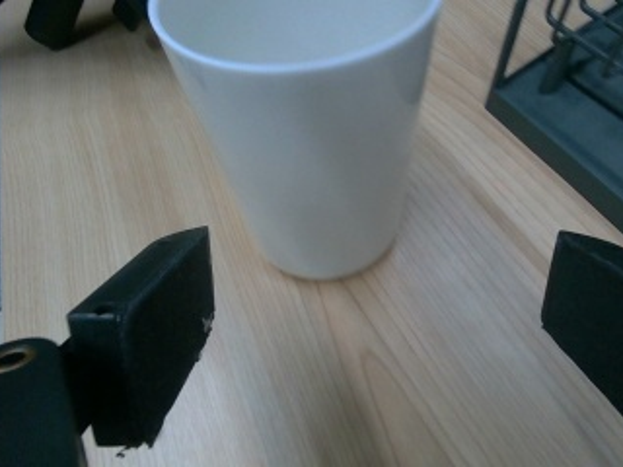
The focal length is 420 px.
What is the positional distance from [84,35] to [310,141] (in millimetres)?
272

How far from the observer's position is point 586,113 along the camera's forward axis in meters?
0.187

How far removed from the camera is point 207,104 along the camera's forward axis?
105 mm

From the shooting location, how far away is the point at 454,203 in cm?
18.7

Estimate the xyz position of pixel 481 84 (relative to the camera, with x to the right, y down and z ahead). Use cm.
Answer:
(9.5, -8.3, 23.0)

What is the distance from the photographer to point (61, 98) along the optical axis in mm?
260

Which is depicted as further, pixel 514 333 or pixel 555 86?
pixel 555 86

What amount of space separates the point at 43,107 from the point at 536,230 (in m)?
0.275

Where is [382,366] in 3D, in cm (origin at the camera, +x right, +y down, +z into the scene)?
(2.6, 4.8, 15.1)

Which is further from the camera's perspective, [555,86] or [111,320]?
[555,86]

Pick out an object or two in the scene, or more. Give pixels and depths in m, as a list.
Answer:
- cup (304, 137): 0.105 m

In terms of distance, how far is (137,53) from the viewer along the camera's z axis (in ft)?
0.918

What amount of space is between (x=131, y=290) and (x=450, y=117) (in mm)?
193

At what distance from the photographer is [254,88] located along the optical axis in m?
0.093

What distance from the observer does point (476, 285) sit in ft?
0.538

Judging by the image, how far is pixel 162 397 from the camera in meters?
0.074

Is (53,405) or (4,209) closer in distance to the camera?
(53,405)

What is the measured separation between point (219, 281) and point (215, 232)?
0.025 meters
